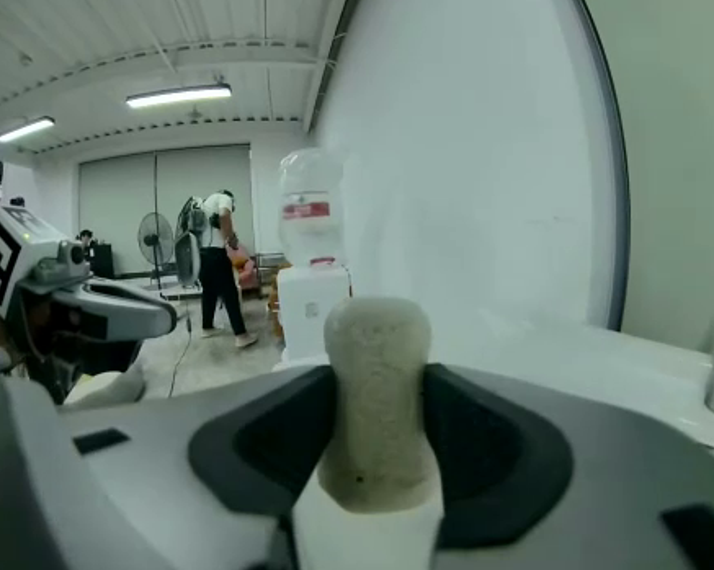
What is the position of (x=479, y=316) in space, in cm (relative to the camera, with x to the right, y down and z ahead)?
(33.7, 9.3, 64.4)

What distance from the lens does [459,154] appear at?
0.603 metres

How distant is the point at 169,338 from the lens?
229.6 centimetres

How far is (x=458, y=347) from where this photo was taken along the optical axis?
0.758 meters

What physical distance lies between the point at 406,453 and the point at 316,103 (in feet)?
12.406

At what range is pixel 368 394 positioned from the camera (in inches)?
4.40

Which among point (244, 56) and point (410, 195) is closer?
point (410, 195)

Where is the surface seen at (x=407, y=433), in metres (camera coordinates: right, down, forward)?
(0.024, 0.074, 0.114)

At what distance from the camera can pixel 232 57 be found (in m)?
1.707

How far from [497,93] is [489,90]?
3.3 cm

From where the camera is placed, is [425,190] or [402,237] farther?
[402,237]

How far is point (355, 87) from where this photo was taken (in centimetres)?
139.4

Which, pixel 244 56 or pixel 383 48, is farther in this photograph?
pixel 244 56

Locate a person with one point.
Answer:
(214, 257)

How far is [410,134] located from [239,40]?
2.387 metres

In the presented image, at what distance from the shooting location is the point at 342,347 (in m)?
0.115

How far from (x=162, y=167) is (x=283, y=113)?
2372 mm

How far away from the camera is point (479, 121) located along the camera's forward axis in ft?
1.640
